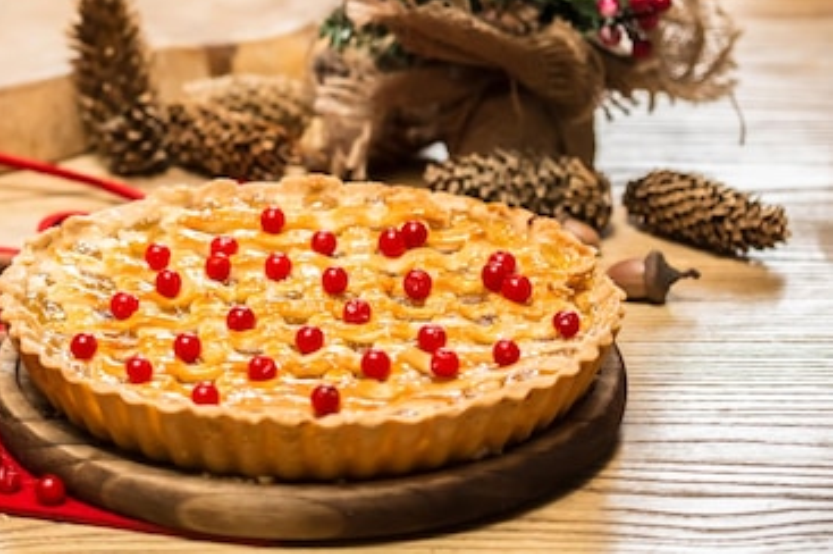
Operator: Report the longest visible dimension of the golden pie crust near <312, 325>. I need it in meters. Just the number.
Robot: 0.25
